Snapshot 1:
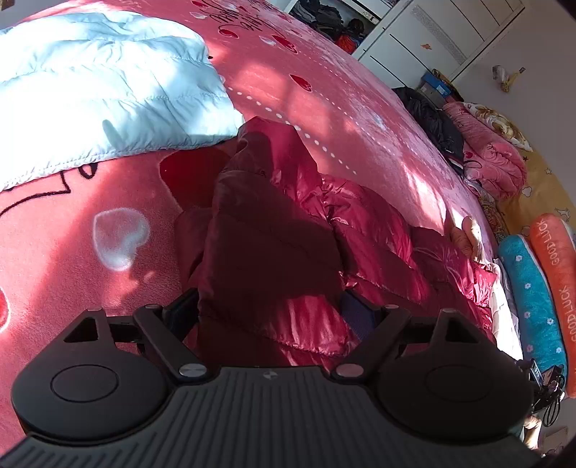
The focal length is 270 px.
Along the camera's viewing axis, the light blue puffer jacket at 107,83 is 14 cm out.
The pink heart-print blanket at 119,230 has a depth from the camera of 15 cm.
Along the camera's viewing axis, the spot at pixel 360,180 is 36 cm out.
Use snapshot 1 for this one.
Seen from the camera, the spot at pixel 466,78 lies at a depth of 159 cm.
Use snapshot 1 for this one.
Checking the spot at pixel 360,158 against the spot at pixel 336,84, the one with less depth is the spot at pixel 360,158.
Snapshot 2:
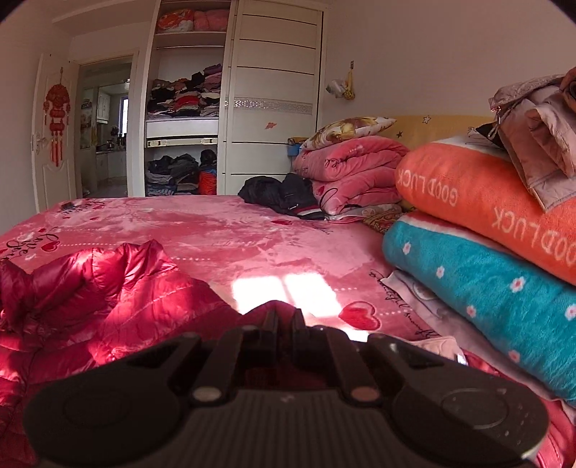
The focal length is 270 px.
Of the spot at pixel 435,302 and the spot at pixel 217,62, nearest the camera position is the spot at pixel 435,302.
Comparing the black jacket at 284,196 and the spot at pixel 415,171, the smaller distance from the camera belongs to the spot at pixel 415,171.
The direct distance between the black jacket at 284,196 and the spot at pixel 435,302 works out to 77 cm.
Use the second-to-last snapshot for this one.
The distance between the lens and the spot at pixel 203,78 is 20 cm.
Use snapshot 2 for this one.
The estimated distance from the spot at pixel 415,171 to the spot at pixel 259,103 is 196 cm.
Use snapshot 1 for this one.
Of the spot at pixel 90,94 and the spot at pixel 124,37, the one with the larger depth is the spot at pixel 124,37.
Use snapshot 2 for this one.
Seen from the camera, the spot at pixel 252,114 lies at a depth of 206 cm.
